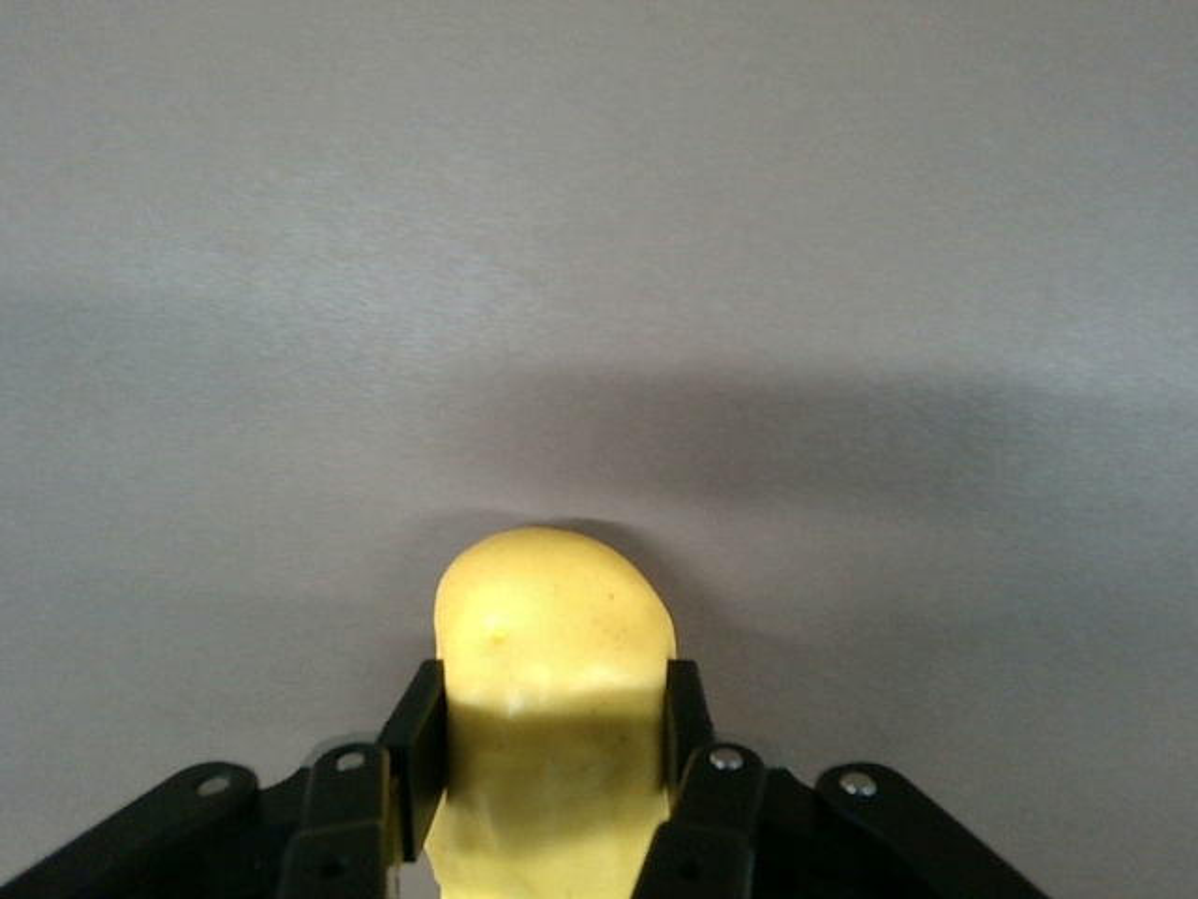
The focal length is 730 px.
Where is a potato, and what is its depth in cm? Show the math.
Pixel: (555, 635)
Endpoints: (448, 711), (661, 718)
Apparent size = √((661 - 448)² + (718 - 711)²) = 213 px
Real size ≈ 4.1 cm
Depth = focal length × real size / apparent size = 730 × 4.1 / 213 = 14.1 cm
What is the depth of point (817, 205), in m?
0.168
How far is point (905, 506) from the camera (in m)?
0.175
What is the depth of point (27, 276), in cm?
17.5
